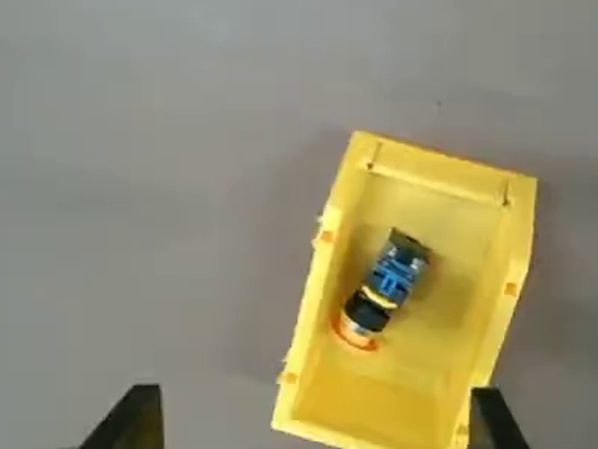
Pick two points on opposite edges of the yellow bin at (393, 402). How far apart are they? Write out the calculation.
Actual size: about 11.4 cm
Opposite edges: (309, 274), (505, 335)
Size in the image = sqrt((505 - 309)^2 + (335 - 274)^2) = 205 px
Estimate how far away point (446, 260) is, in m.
0.39
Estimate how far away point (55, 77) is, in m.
0.40
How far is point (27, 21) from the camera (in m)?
0.39
